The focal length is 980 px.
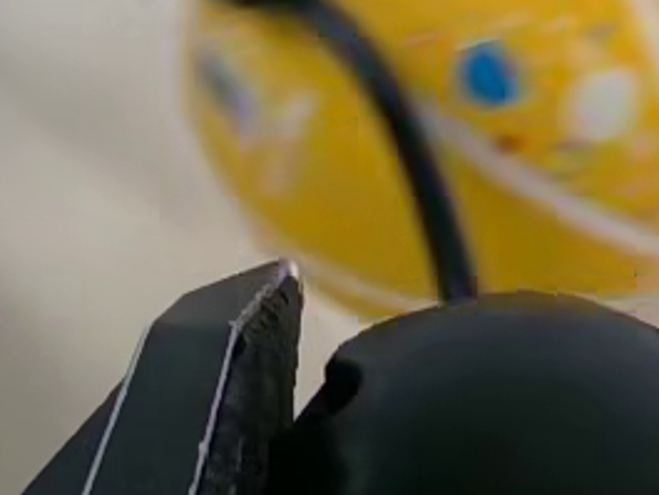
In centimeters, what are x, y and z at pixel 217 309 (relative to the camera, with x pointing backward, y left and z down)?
(-8.1, 0.9, 0.5)

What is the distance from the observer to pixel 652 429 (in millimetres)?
73

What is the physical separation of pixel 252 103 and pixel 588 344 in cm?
17.0

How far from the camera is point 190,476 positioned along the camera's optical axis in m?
0.06

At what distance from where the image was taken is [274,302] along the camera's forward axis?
0.09 meters

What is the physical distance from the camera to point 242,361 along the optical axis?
7.6 cm

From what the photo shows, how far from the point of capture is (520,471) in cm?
7.1

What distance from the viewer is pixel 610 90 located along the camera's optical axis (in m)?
0.22

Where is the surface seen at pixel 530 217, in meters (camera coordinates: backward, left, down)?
(-0.232, -0.048, -0.007)

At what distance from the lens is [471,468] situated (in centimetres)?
7.1

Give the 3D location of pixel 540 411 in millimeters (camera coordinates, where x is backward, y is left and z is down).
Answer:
(-74, -16, 12)

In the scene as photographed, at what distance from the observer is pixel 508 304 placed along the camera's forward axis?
87 mm

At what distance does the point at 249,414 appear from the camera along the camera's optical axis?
0.08m
